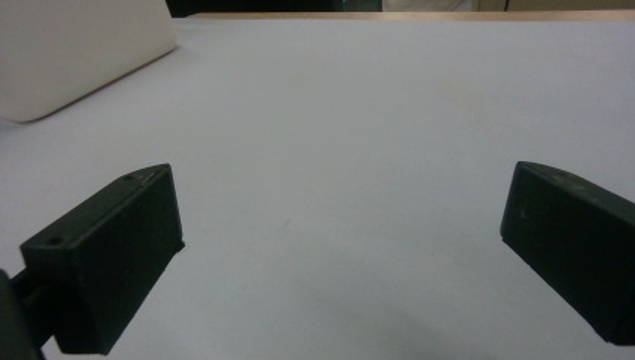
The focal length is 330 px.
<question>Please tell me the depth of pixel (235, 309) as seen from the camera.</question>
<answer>Somewhere near 14.8 cm.</answer>
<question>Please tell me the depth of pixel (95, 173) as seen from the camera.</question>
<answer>Somewhere near 26.0 cm.</answer>
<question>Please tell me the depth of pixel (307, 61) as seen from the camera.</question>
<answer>Somewhere near 36.2 cm.</answer>
